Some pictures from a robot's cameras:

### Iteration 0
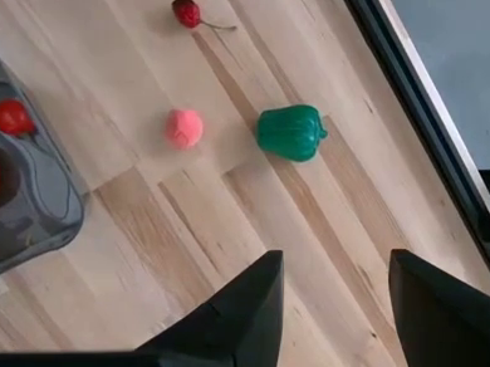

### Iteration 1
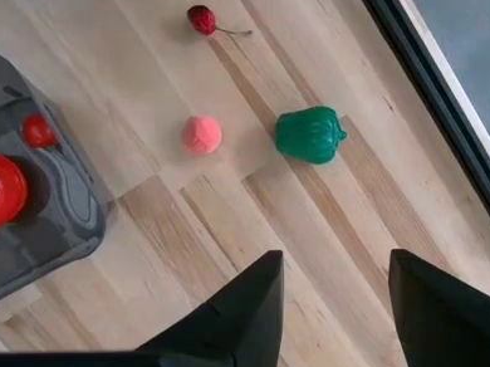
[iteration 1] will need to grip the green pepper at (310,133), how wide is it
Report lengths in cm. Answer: That'd be about 5.9 cm.
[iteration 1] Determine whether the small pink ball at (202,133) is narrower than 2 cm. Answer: No.
